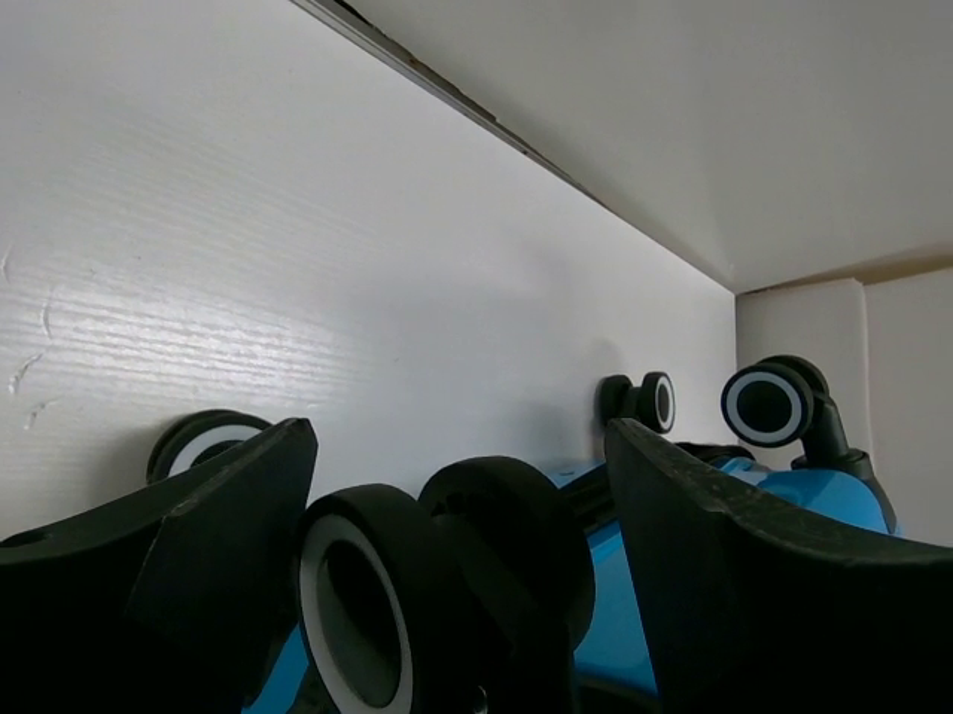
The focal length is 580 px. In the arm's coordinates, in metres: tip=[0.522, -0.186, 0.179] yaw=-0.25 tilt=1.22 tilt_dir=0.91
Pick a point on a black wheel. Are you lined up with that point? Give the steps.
Black wheel: at (200, 435)
Spot straight below the gripper: (202, 444)
Error right in the picture ≈ -0.010 m
Error up in the picture ≈ 0.003 m
Picture right, in the arm's axes = (cos(yaw), sin(yaw)) = (cos(-0.25), sin(-0.25)) = (0.969, -0.247)
Picture up, in the arm's axes = (-sin(yaw), cos(yaw)) = (0.247, 0.969)
Move = error right * picture right + error up * picture up = -0.010 * (0.969, -0.247) + 0.003 * (0.247, 0.969) = (-0.009, 0.005) m
Target = tip + move = (0.522, -0.186) + (-0.009, 0.005) = (0.513, -0.181) m
Distance to move = sqrt((-0.009)^2 + 0.005^2) = 0.010 m
Lined up (within 0.02 m)? 0.010 < 0.02, so yes
